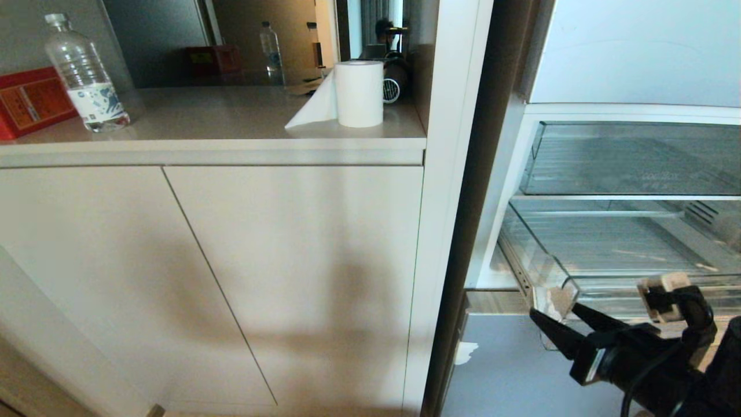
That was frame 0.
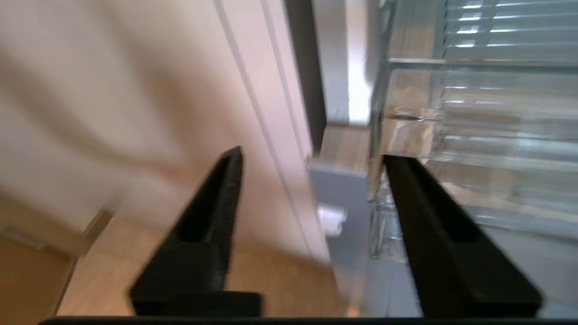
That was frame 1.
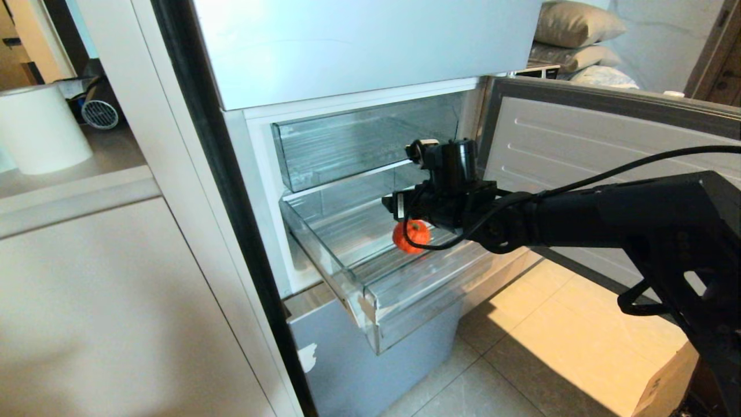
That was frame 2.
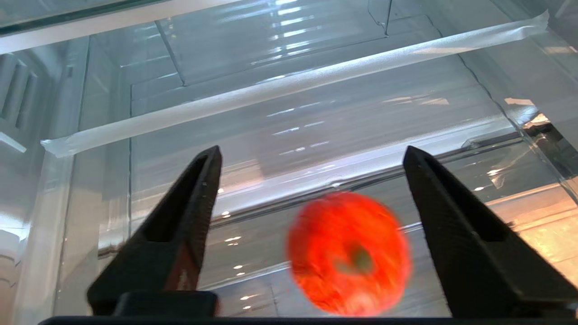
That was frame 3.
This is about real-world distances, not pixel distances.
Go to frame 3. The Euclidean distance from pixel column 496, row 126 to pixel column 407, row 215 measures 135 millimetres.
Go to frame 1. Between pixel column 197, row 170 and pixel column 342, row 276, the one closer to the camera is pixel column 197, row 170.
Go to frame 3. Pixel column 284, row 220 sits 284 millimetres from the camera.
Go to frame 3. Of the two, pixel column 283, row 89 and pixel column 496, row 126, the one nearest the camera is pixel column 283, row 89.
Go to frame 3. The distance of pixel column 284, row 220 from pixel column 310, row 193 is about 37 millimetres.
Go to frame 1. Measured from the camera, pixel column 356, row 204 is 383 millimetres away.
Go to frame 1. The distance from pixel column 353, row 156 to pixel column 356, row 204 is 92 millimetres.
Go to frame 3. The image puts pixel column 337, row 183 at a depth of 292 millimetres.
